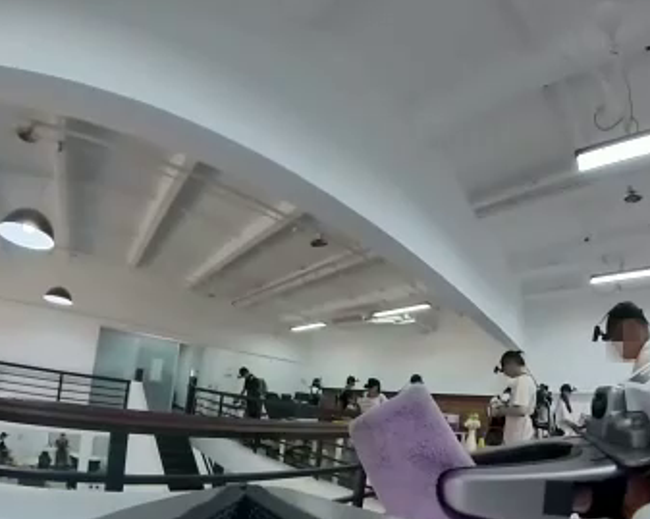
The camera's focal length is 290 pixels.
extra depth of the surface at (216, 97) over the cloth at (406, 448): 1.20 m.
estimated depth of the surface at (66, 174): 3.03 m.
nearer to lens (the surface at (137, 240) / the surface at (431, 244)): The surface at (431, 244).
